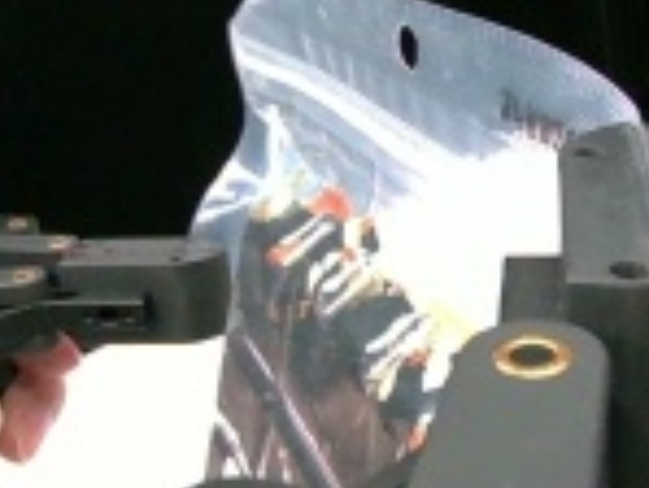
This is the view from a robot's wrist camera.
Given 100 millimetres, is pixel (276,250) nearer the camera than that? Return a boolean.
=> false
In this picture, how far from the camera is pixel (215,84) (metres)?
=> about 1.30 metres
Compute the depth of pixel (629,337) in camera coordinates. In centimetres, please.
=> about 8 centimetres
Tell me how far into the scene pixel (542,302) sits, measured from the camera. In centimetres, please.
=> about 9 centimetres
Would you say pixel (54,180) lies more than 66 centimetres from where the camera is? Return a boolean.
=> true
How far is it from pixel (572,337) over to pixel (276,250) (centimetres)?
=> about 16 centimetres
